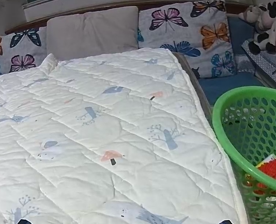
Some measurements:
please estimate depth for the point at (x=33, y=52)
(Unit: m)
1.316 m
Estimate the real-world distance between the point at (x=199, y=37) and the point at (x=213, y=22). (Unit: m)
0.140 m
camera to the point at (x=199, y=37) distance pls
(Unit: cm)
123.3 cm
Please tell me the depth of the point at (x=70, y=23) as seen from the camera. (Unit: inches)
50.8 in
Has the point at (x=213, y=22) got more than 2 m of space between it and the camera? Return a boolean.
False
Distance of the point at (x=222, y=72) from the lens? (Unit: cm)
128.5 cm
